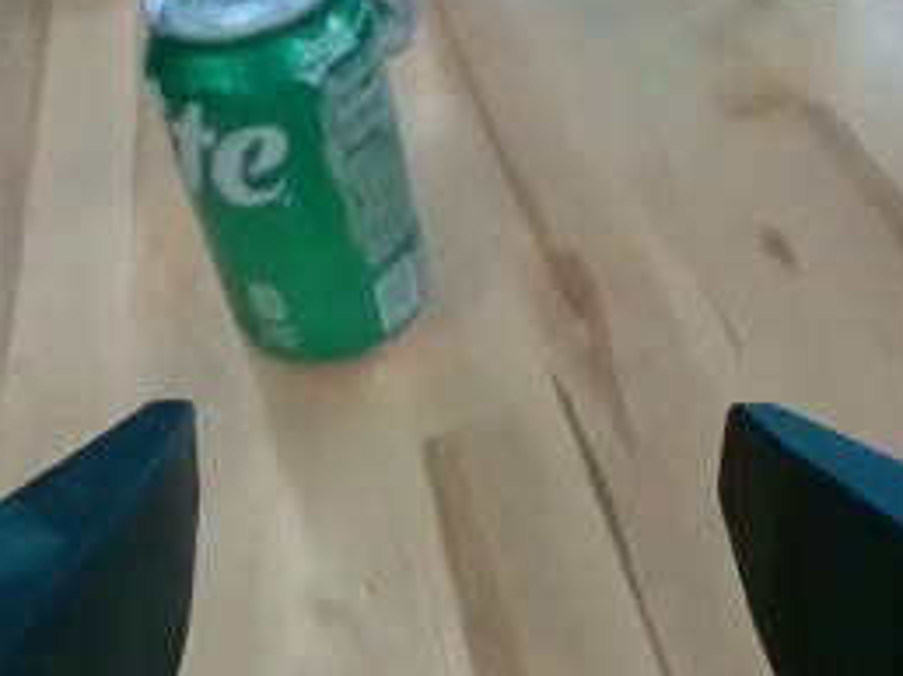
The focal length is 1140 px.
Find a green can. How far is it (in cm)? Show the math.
Pixel: (267, 64)
Endpoints: (188, 185), (393, 114)
Span in pixels = √((393 − 188)² + (185 − 114)²) = 217 px
Physical span ≈ 6.0 cm
Depth = focal length × physical span / span in pixels = 1140 × 6.0 / 217 = 31.5 cm
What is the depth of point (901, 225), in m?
0.365
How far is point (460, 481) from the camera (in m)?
0.322
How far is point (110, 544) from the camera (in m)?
0.078
